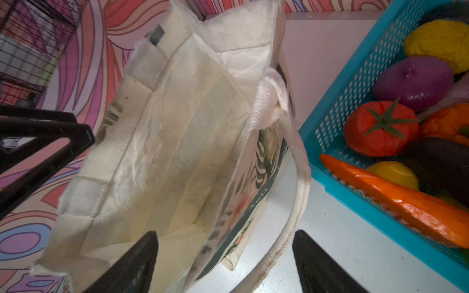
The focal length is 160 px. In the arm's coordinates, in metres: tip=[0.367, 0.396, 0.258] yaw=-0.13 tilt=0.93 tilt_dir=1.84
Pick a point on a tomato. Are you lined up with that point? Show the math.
Tomato: at (380, 127)
Where the gripper would land if lowered straight down: (284, 220)
Gap right in the image ~ 0.145 m
Gap up in the image ~ 0.110 m
Image right, in the arm's axes = (cos(yaw), sin(yaw)) = (cos(-0.13), sin(-0.13)) = (0.992, -0.130)
Image up, in the arm's axes = (-sin(yaw), cos(yaw)) = (0.130, 0.992)
Move = gap right * image right + gap up * image up = 0.145 * (0.992, -0.130) + 0.110 * (0.130, 0.992) = (0.158, 0.090) m
New position = tip + move = (0.367, 0.396) + (0.158, 0.090) = (0.525, 0.486) m
Length of the move = sqrt(0.158**2 + 0.090**2) = 0.182 m
Lined up (within 0.02 m)? 0.182 >= 0.02, so no
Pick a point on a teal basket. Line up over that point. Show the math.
Teal basket: at (378, 52)
Where the gripper would land if lowered straight down: (284, 220)
Gap right in the image ~ 0.164 m
Gap up in the image ~ 0.206 m
Image right, in the arm's axes = (cos(yaw), sin(yaw)) = (cos(-0.13), sin(-0.13)) = (0.992, -0.130)
Image up, in the arm's axes = (-sin(yaw), cos(yaw)) = (0.130, 0.992)
Move = gap right * image right + gap up * image up = 0.164 * (0.992, -0.130) + 0.206 * (0.130, 0.992) = (0.189, 0.183) m
New position = tip + move = (0.367, 0.396) + (0.189, 0.183) = (0.556, 0.579) m
Length of the move = sqrt(0.189**2 + 0.183**2) = 0.263 m
Lined up to begin with (within 0.02 m)? 0.263 >= 0.02, so no
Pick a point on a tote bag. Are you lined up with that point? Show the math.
Tote bag: at (202, 150)
Where the gripper would land if lowered straight down: (284, 220)
Gap right in the image ~ -0.090 m
Gap up in the image ~ 0.099 m
Image right, in the arm's axes = (cos(yaw), sin(yaw)) = (cos(-0.13), sin(-0.13)) = (0.992, -0.130)
Image up, in the arm's axes = (-sin(yaw), cos(yaw)) = (0.130, 0.992)
Move = gap right * image right + gap up * image up = -0.090 * (0.992, -0.130) + 0.099 * (0.130, 0.992) = (-0.076, 0.110) m
New position = tip + move = (0.367, 0.396) + (-0.076, 0.110) = (0.291, 0.506) m
Length of the move = sqrt((-0.076)**2 + 0.110**2) = 0.134 m
Lined up (within 0.02 m)? 0.134 >= 0.02, so no
